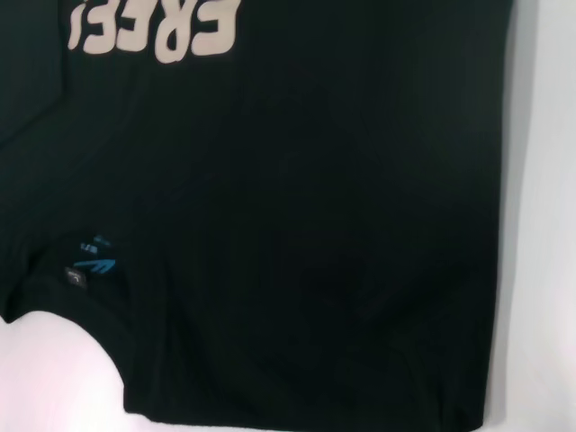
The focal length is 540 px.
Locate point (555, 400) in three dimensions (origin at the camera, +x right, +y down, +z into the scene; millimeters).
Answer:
(97, 68, 204)

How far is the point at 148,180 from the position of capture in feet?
1.15

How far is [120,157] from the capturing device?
1.211ft

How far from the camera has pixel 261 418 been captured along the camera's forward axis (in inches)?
10.91

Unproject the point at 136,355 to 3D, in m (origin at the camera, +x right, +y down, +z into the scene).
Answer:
(-0.094, 0.083, 0.330)

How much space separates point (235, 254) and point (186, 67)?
0.416 feet

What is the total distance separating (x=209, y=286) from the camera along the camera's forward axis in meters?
0.31

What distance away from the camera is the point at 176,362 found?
1.023 feet

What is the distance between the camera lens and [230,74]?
0.32 m

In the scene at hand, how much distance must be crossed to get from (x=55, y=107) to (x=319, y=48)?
9.50 inches

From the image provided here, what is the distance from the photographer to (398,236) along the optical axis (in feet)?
0.81

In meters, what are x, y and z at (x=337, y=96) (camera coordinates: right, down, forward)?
(0.022, -0.061, 0.275)

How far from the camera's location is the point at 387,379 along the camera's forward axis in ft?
0.80

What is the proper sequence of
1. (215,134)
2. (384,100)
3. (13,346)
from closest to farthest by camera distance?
(384,100), (215,134), (13,346)

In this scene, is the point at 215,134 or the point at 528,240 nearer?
the point at 528,240

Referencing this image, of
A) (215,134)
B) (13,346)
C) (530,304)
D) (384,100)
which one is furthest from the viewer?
(13,346)

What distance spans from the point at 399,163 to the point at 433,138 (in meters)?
0.02

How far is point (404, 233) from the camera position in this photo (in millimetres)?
245

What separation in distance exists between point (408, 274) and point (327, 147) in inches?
3.04

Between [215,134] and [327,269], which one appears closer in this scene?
[327,269]

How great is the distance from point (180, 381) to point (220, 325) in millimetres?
41

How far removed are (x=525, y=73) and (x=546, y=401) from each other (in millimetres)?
129

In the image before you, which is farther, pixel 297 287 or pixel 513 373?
pixel 297 287
